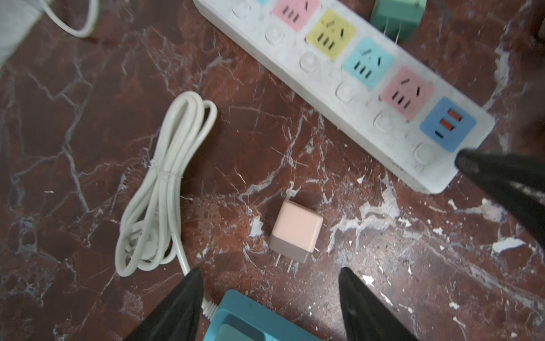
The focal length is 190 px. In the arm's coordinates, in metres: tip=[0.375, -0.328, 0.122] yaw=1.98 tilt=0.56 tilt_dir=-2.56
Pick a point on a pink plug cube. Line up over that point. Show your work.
Pink plug cube: at (296, 230)
Where the gripper would land: (279, 235)
Gap right in the picture ~ 0.015 m
Gap up in the picture ~ 0.005 m
Picture right, in the arm's axes = (cos(yaw), sin(yaw)) = (cos(1.98), sin(1.98)) = (-0.398, 0.917)
Picture up, in the arm's axes = (-sin(yaw), cos(yaw)) = (-0.917, -0.398)
Move = gap right * picture right + gap up * picture up = 0.015 * (-0.398, 0.917) + 0.005 * (-0.917, -0.398) = (-0.011, 0.012) m
Target = tip + move = (0.375, -0.328) + (-0.011, 0.012) = (0.364, -0.316) m
Length of the move = sqrt((-0.011)**2 + 0.012**2) = 0.016 m
Lined up to begin with (within 0.02 m)? 0.016 < 0.02, so yes
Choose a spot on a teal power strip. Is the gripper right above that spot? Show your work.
Teal power strip: at (253, 319)
Where the gripper would land: (279, 235)
Gap right in the picture ~ -0.026 m
Gap up in the picture ~ -0.075 m
Picture right, in the arm's axes = (cos(yaw), sin(yaw)) = (cos(1.98), sin(1.98)) = (-0.398, 0.917)
Picture up, in the arm's axes = (-sin(yaw), cos(yaw)) = (-0.917, -0.398)
Move = gap right * picture right + gap up * picture up = -0.026 * (-0.398, 0.917) + (-0.075) * (-0.917, -0.398) = (0.079, 0.006) m
Target = tip + move = (0.375, -0.328) + (0.079, 0.006) = (0.454, -0.322) m
Length of the move = sqrt(0.079**2 + 0.006**2) = 0.079 m
Lined up (within 0.02 m)? 0.079 >= 0.02, so no
